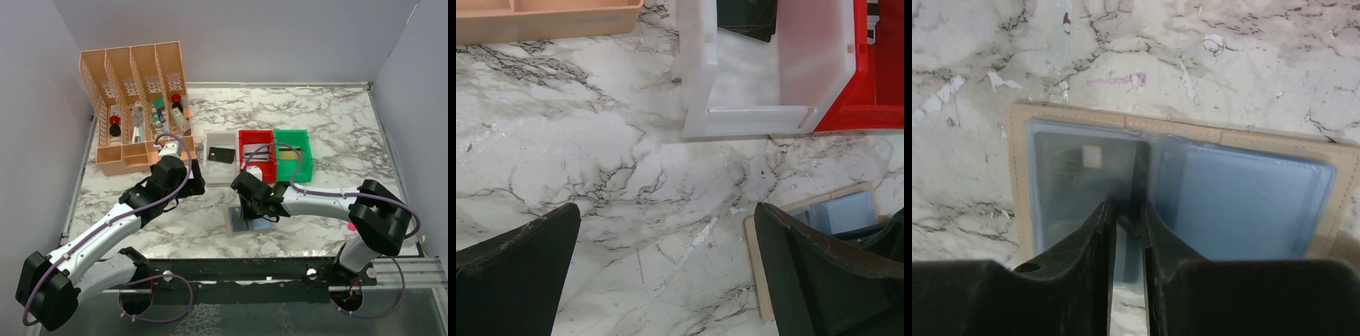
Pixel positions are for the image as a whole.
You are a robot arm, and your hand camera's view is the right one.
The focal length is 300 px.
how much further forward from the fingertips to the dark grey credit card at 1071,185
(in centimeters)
1.2 cm.
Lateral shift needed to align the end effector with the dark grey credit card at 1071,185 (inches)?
Left 1.1 in.
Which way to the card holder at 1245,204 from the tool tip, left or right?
Right.
